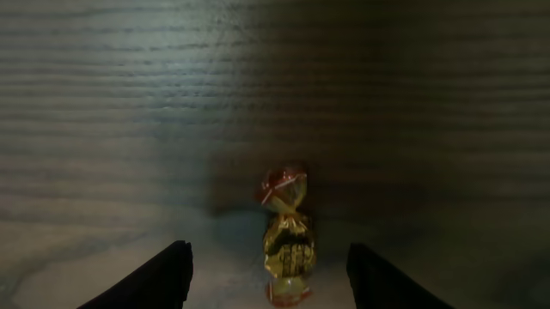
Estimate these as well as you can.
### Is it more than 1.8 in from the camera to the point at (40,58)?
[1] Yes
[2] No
1

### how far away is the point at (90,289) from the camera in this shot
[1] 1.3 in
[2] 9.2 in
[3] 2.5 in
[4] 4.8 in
4

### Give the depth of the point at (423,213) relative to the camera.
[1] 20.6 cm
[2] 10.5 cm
2

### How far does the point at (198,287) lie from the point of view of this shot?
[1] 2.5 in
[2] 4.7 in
2

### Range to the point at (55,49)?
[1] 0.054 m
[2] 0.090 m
2

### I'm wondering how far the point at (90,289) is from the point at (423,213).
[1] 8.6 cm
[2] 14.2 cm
2

